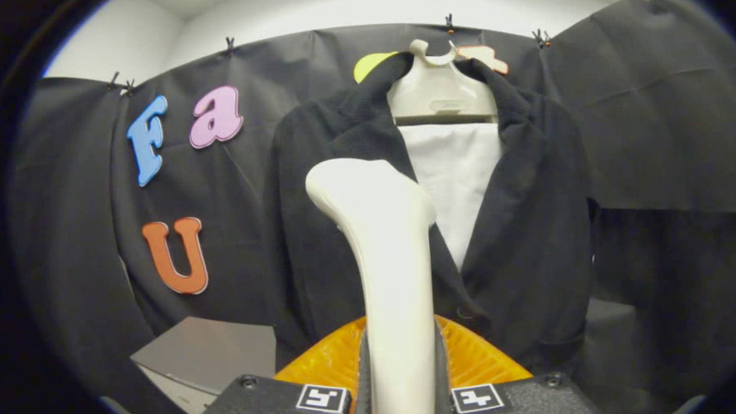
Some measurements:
Query: Farther one, the white panel at [456, 175] or the steamer at [389, 265]?
A) the white panel
B) the steamer
Result: A
Query: How much distance separates the camera from the grey box at [209, 352]?
A) 0.768 m
B) 0.413 m
Result: B
Query: Need to know the nearer one: point [319, 383] or point [375, 26].
A) point [375, 26]
B) point [319, 383]
Result: B
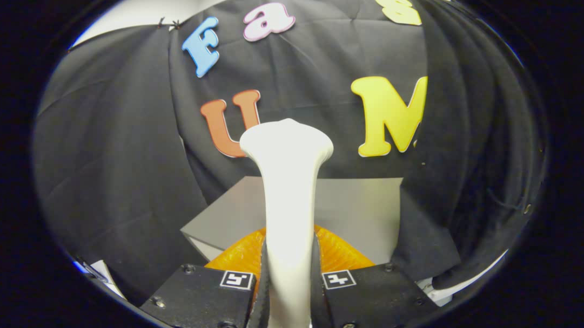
Query: Farther one, point [190, 211] or point [350, 113]?
A) point [350, 113]
B) point [190, 211]
Result: B
Query: How much distance separates the camera from point [393, 134]?
A) 1.184 m
B) 0.510 m
C) 0.777 m
Result: B
Query: Need to know the nearer one: point [412, 257] or point [226, 90].
A) point [412, 257]
B) point [226, 90]
Result: A
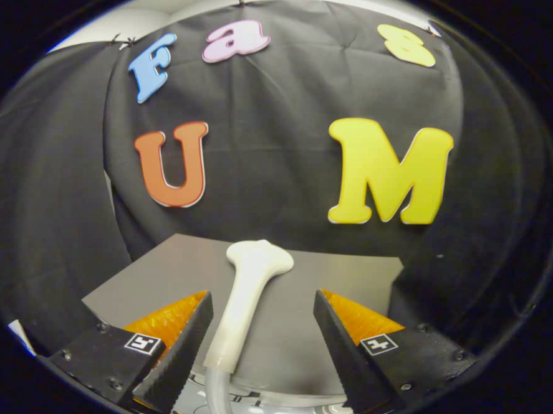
Query: Farther one, the grey table at [343, 278] or point [305, 75]?
A) the grey table at [343, 278]
B) point [305, 75]
Result: B
Query: How much distance separates the camera from the white garment steamer at [245, 300]?
A) 0.207 m
B) 0.303 m
C) 0.442 m
D) 0.142 m
Result: A
Query: Need to know the nearer one: point [351, 77] or point [153, 259].
A) point [153, 259]
B) point [351, 77]
Result: A
